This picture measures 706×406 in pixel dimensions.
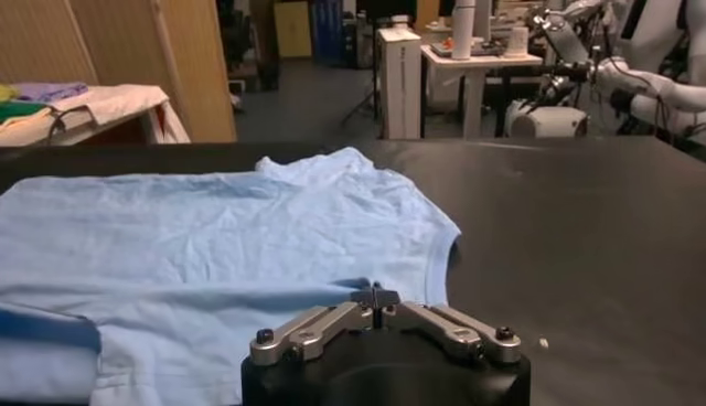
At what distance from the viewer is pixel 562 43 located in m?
2.323

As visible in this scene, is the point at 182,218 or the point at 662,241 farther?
the point at 182,218

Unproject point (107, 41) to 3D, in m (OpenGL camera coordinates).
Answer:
(-1.384, 0.933, -2.005)

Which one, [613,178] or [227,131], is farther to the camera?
[227,131]

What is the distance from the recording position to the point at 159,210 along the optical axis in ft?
1.400

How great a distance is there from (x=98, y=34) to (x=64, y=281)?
229.4 centimetres

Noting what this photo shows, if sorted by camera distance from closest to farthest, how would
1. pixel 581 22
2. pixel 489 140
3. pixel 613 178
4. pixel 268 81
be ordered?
pixel 613 178
pixel 489 140
pixel 581 22
pixel 268 81

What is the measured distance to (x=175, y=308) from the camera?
285 millimetres

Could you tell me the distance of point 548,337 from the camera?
25.2 cm

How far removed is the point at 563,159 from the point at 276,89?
15.717 ft

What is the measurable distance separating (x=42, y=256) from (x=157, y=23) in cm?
201.6

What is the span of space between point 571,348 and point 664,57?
1.827m

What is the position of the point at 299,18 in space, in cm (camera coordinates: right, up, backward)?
(-114.1, 388.2, -736.9)

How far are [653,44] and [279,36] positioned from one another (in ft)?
24.213

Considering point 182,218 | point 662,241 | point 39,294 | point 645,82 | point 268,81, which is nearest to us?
point 39,294

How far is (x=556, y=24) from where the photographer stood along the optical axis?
7.493 feet

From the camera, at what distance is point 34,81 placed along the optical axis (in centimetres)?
198.5

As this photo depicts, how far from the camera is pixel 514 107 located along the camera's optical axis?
2648 millimetres

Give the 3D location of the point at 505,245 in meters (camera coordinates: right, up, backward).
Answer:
(0.143, -0.035, -0.345)

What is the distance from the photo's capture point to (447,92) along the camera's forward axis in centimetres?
349.5

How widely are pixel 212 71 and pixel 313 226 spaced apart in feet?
7.897

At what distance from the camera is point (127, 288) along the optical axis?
304 millimetres

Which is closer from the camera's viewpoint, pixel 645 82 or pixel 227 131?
pixel 645 82
